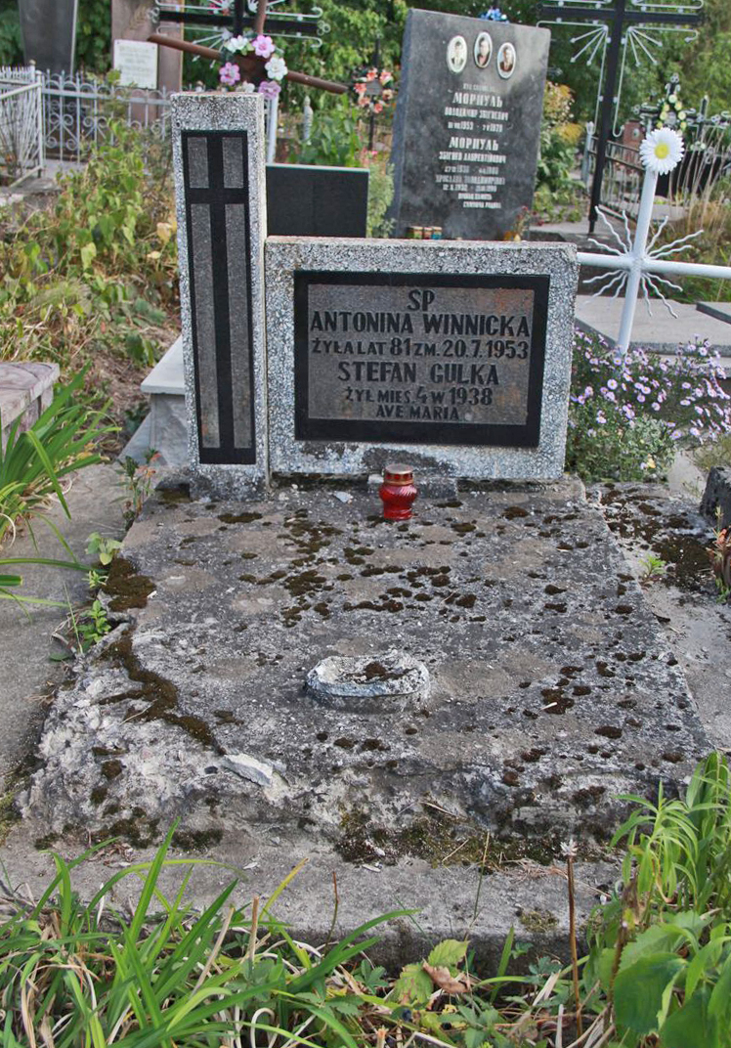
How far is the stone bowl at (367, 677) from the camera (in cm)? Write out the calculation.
Edge pixels: (304, 687), (430, 678)
True size ~ 30.6 cm
Size in pixels = sqrt((430 - 304)**2 + (687 - 678)**2) = 126 px
Focal length ~ 1040 px
Distance = focal length * true size / size in pixels = 1040 * 30.6 / 126 = 252.6 cm
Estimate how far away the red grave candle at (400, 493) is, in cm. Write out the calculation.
Edge pixels: (397, 464), (397, 521)
True size ~ 19.4 cm
Size in pixels = 521 - 464 = 57 px
Distance = focal length * true size / size in pixels = 1040 * 19.4 / 57 = 354.0 cm
